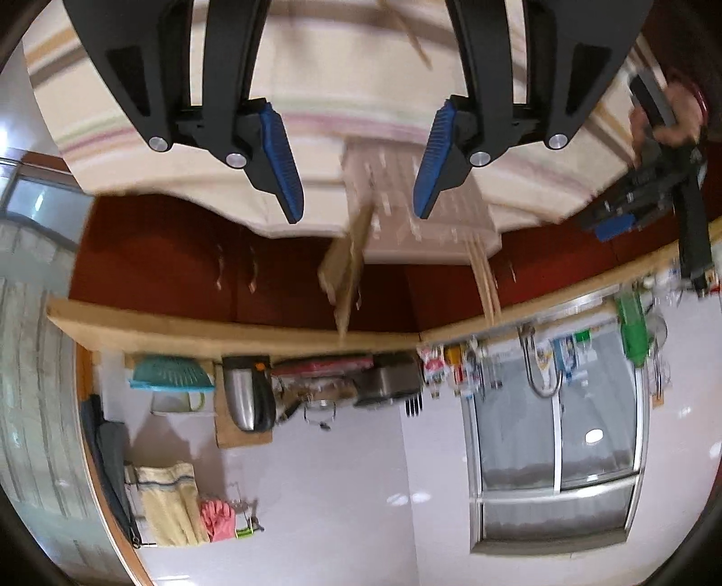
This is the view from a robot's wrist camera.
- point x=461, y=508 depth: 120 centimetres.
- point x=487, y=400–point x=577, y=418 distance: 60 centimetres.
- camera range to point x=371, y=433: 143 centimetres.
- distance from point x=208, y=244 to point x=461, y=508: 190 centimetres.
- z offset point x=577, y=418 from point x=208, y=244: 48 centimetres.
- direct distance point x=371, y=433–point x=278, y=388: 72 centimetres.
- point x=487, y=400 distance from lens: 143 centimetres.
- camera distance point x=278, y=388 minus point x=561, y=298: 35 centimetres.
